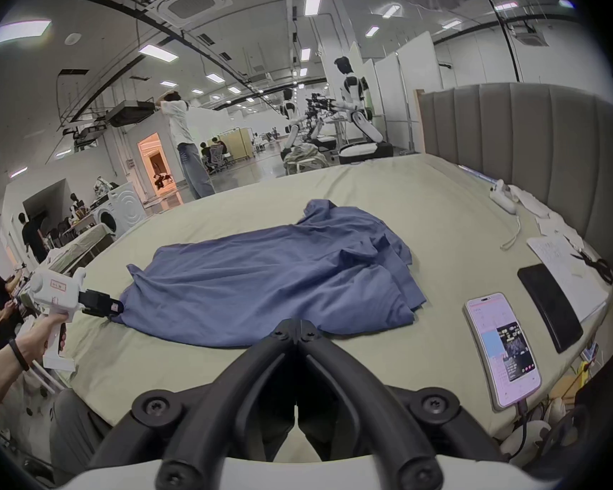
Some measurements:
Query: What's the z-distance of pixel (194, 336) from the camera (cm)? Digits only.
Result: 25.7
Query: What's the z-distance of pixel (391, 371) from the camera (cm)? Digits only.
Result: 18.0
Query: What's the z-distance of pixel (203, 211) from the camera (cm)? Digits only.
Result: 83.0
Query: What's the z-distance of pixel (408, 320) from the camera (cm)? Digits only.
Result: 22.5
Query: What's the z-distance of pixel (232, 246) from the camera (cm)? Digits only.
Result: 47.9
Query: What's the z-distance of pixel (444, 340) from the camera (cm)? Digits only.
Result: 18.8
